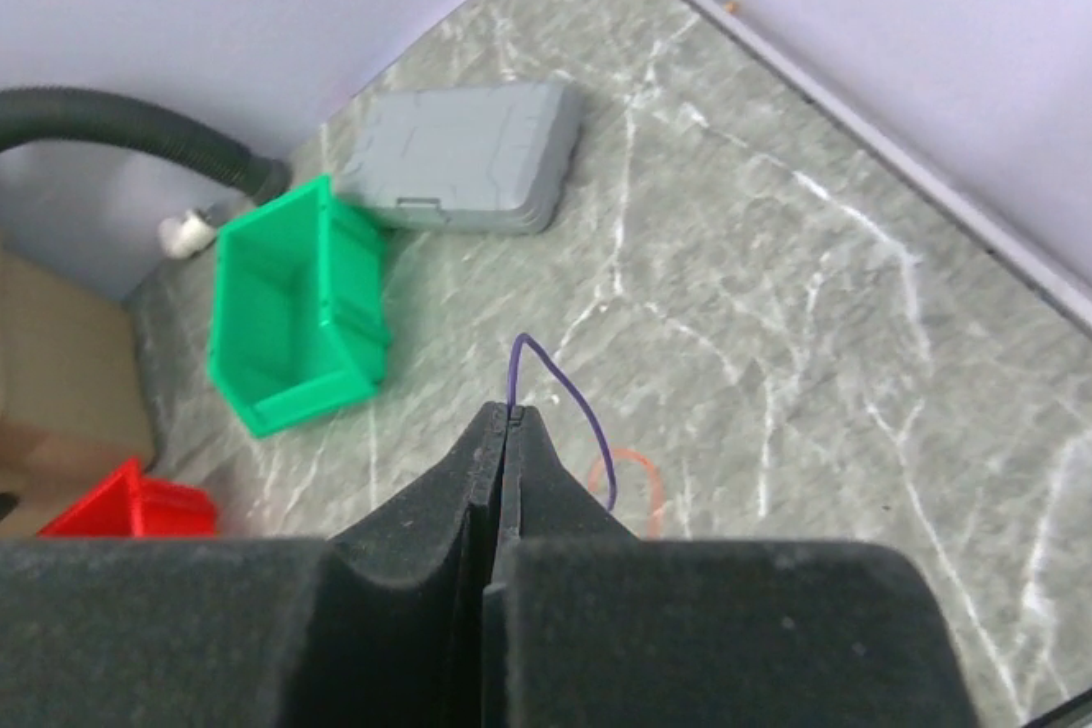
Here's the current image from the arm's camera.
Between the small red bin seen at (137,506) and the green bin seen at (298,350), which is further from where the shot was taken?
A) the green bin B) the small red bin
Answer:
A)
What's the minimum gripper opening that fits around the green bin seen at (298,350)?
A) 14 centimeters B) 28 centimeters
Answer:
A)
